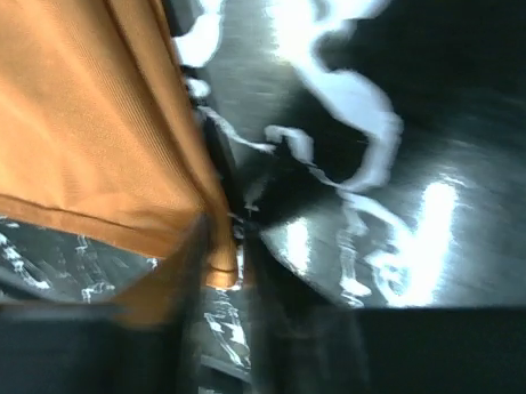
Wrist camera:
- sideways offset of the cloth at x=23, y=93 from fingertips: left: 0.07 m
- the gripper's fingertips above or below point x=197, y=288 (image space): above
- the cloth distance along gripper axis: 0.04 m
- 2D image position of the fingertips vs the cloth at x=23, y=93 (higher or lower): lower
